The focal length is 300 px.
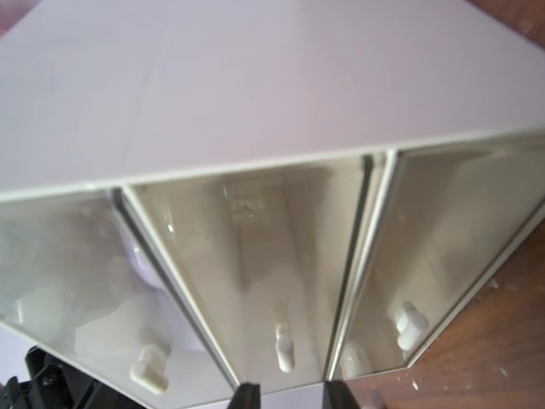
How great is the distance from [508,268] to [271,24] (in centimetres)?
9.9

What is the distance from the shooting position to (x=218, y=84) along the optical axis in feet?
0.208

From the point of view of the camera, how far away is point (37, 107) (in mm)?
65

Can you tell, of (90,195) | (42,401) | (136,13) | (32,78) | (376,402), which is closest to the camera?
(90,195)

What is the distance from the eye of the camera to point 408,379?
0.583 feet

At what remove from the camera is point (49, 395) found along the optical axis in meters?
0.163

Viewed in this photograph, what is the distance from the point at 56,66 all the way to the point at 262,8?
0.180 ft

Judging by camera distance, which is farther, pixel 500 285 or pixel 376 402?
pixel 376 402

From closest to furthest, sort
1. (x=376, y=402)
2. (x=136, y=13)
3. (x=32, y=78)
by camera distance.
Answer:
(x=32, y=78) < (x=136, y=13) < (x=376, y=402)

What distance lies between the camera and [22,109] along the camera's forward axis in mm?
65

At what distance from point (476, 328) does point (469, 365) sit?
1.8 centimetres

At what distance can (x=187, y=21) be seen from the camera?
87mm

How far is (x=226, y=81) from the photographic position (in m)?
0.064

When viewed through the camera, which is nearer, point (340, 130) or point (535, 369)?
point (340, 130)

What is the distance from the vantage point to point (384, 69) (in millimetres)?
63

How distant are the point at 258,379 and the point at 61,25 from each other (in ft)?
0.442

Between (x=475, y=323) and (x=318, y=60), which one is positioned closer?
(x=318, y=60)

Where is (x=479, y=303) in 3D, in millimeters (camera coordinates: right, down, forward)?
(77, 34, 107)

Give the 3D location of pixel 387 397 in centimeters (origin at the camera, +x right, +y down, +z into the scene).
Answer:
(8.9, 13.9, 21.9)

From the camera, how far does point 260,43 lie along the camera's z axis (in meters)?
0.073

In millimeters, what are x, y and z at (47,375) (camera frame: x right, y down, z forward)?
(-130, 93, 170)

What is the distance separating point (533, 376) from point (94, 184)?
0.127m

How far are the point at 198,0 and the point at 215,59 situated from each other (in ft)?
0.133
